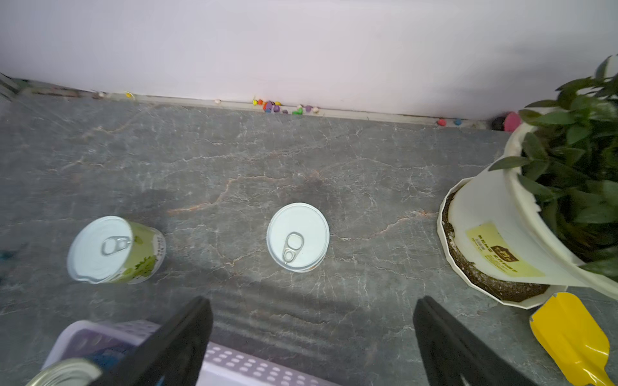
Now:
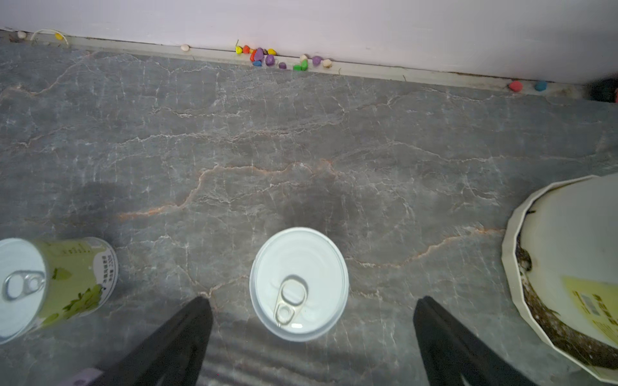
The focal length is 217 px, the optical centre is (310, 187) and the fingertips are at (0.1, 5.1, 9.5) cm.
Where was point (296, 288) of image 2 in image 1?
[296, 240]
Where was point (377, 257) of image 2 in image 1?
[352, 233]
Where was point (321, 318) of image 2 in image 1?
[312, 257]
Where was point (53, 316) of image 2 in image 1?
[129, 270]
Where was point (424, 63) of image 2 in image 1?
[380, 109]
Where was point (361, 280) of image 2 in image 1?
[342, 250]
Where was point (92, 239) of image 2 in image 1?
[148, 227]
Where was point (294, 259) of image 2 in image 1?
[295, 222]
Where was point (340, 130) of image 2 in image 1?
[324, 151]
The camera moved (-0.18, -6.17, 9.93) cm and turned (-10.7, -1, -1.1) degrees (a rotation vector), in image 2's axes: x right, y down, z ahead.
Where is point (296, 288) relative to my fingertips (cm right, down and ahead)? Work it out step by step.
Same point in image 1: (296, 240)
Lens distortion: small
Without the rotation = (296, 240) rotated by (10.7, 1, 1.1) degrees = (300, 198)
Parallax in y = 198 - 288 = -90 px
Pixels from centre = 198 - 187 = 11 px
Depth = (focal length · move down - pixels from centre · move ahead) / parallax = (217 · (-6.17) - 11 · 9.93) / (-90) = (-1338.89 - 109.23) / (-90) = -1448.12 / (-90) = 16.1 cm
Right of the camera ≈ -1.0 cm
Down from the camera ≈ 7.0 cm
Offset = (right, down, depth) - fingertips = (-1.0, 7.0, 16.1) - (0.1, 5.1, 9.5) = (-1.1, 1.9, 6.6) cm
Between the fingers? no
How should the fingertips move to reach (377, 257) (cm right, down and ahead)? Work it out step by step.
Same point in image 1: (352, 233)
Lens distortion: small
Without the rotation = (352, 233) rotated by (10.7, 1, 1.1) degrees = (354, 193)
Parallax in y = 193 - 257 = -64 px
Pixels from centre = 193 - 187 = 6 px
Depth = (focal length · move down - pixels from centre · move ahead) / parallax = (217 · (-6.17) - 6 · 9.93) / (-64) = (-1338.89 - 59.58) / (-64) = -1398.47 / (-64) = 21.9 cm
Right of the camera ≈ 6.8 cm
Down from the camera ≈ 6.6 cm
Offset = (right, down, depth) - fingertips = (6.8, 6.6, 21.9) - (0.1, 5.1, 9.5) = (6.7, 1.5, 12.4) cm
Between the fingers? no
